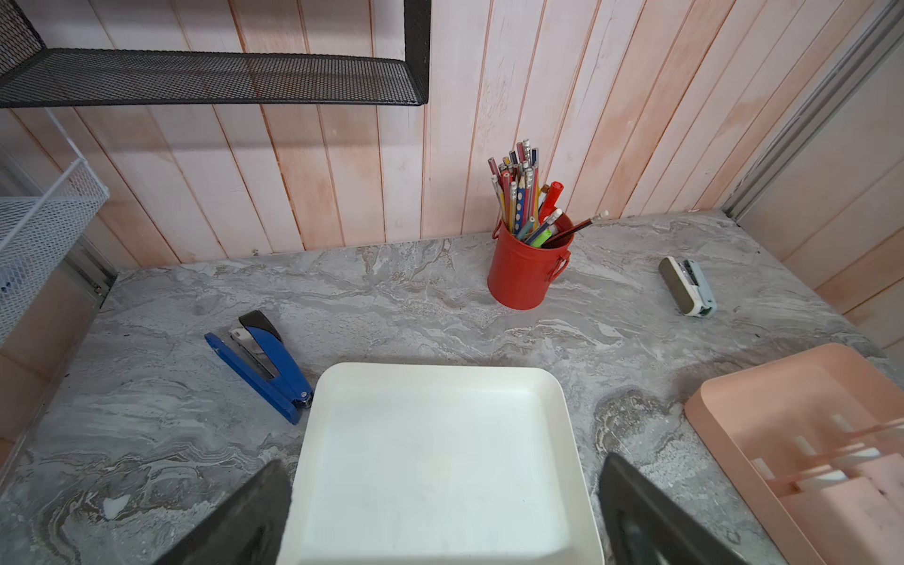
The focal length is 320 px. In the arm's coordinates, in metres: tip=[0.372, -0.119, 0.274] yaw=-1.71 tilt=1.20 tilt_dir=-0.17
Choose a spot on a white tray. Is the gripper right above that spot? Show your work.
White tray: at (438, 473)
Spot straight below the gripper: (425, 550)
Offset right in the picture ~ 0.010 m
Offset up in the picture ~ 0.057 m
Picture right, in the arm's axes = (cos(yaw), sin(yaw)) = (cos(-1.71), sin(-1.71)) = (-0.139, -0.990)
Picture up, in the arm's axes = (-sin(yaw), cos(yaw)) = (0.990, -0.139)
Move = offset right * picture right + offset up * picture up = 0.010 * (-0.139, -0.990) + 0.057 * (0.990, -0.139) = (0.055, -0.018) m
Goal = tip + move = (0.372, -0.119) + (0.055, -0.018) = (0.427, -0.137) m
Distance to move = sqrt(0.055**2 + (-0.018)**2) = 0.058 m
Lined up (within 0.02 m)? 0.058 >= 0.02, so no
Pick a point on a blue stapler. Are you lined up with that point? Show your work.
Blue stapler: at (262, 361)
Spot straight below the gripper: (425, 550)
Offset right in the picture ~ -0.193 m
Offset up in the picture ~ 0.158 m
Picture right, in the arm's axes = (cos(yaw), sin(yaw)) = (cos(-1.71), sin(-1.71)) = (-0.139, -0.990)
Picture up, in the arm's axes = (-sin(yaw), cos(yaw)) = (0.990, -0.139)
Move = offset right * picture right + offset up * picture up = -0.193 * (-0.139, -0.990) + 0.158 * (0.990, -0.139) = (0.183, 0.169) m
Goal = tip + move = (0.372, -0.119) + (0.183, 0.169) = (0.555, 0.050) m
Distance to move = sqrt(0.183**2 + 0.169**2) = 0.249 m
Lined up (within 0.02 m)? 0.249 >= 0.02, so no
